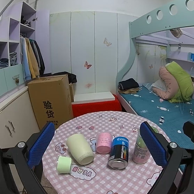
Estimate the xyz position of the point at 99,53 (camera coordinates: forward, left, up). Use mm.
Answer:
(1684, -48, 714)

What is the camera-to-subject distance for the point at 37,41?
1.37 meters

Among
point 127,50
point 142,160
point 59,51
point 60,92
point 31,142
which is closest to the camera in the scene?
point 31,142

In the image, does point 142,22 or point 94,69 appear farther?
point 94,69

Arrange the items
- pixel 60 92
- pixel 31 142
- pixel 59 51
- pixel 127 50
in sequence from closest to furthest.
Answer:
1. pixel 31 142
2. pixel 60 92
3. pixel 59 51
4. pixel 127 50

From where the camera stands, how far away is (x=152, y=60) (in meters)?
1.81

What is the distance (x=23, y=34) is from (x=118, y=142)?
1.87m

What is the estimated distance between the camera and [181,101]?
1211mm

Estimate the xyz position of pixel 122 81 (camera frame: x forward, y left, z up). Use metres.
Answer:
(1.777, -0.435, 0.261)

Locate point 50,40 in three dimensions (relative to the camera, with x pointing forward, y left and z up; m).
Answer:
(1.477, 0.766, 0.928)

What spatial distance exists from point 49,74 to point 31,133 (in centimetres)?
100.0

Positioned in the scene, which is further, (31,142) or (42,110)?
(42,110)

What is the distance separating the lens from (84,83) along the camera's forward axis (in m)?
1.83

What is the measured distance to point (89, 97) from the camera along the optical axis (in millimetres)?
1718

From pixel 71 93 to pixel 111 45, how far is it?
1017 millimetres

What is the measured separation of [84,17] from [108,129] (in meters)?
1.74

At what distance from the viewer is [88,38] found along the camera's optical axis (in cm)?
156.4

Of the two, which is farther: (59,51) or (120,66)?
(120,66)

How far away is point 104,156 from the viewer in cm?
36.4

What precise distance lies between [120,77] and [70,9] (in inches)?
59.55

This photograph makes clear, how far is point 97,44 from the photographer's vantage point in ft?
5.32

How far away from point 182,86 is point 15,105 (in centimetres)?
203.0

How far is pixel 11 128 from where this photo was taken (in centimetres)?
67.8
